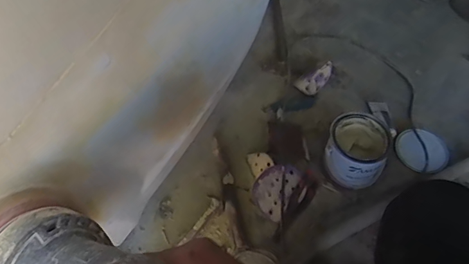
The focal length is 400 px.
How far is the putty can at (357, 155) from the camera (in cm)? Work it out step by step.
Edge pixels: (357, 112), (357, 189)
Real span ≈ 19.4 cm
Apparent span = 189 - 112 = 77 px
Depth = focal length × real span / apparent span = 400 × 19.4 / 77 = 100.8 cm
